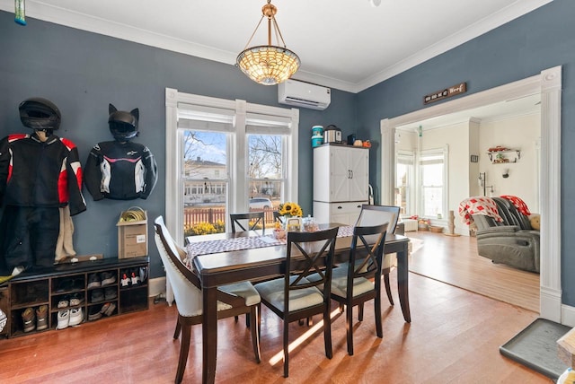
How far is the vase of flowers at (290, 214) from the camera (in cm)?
255.5
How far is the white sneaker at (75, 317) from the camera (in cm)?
247.5
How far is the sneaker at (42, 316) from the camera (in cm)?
236.9
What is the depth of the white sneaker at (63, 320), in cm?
242.8
